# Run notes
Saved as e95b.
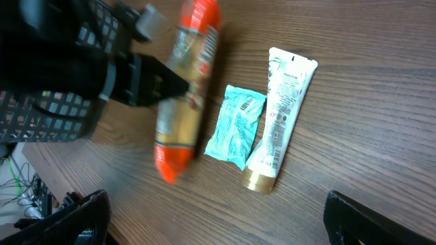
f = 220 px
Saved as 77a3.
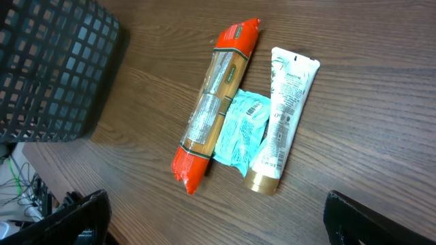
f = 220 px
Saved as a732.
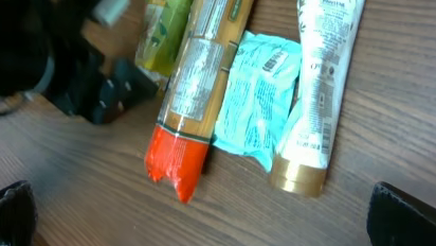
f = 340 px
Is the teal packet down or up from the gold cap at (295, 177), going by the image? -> Up
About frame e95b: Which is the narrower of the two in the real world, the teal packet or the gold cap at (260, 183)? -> The gold cap
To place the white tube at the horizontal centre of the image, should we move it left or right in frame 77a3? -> Left
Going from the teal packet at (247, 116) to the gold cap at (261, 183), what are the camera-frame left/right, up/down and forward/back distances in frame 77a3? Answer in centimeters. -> 1.2 cm to the right, 9.3 cm down, 4.6 cm back
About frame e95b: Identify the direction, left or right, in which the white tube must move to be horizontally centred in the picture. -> Left
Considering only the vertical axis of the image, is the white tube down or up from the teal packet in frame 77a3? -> Up
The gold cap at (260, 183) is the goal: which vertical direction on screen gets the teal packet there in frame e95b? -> Down
